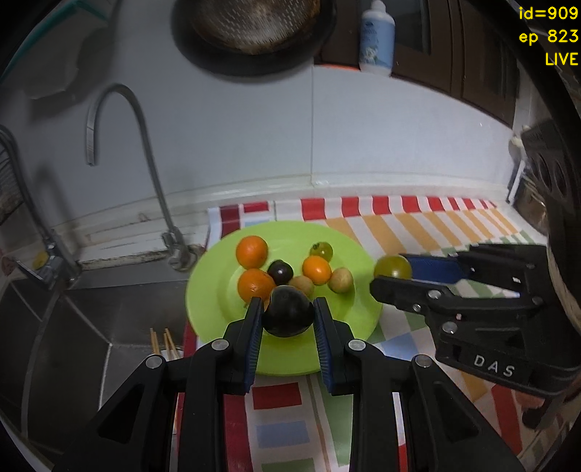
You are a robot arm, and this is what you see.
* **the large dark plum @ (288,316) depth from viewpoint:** 10.3 cm
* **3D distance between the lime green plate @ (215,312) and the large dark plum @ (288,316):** 14.0 cm
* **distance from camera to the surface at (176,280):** 29.1 cm
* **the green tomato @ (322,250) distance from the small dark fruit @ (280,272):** 6.0 cm
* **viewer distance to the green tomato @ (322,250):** 26.7 cm
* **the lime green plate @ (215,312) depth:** 21.6 cm
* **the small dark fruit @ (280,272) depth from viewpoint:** 24.3 cm
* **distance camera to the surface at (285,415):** 14.8 cm
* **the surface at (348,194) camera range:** 38.2 cm
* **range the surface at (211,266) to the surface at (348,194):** 26.1 cm
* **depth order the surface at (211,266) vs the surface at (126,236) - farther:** the surface at (126,236)
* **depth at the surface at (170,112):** 25.2 cm
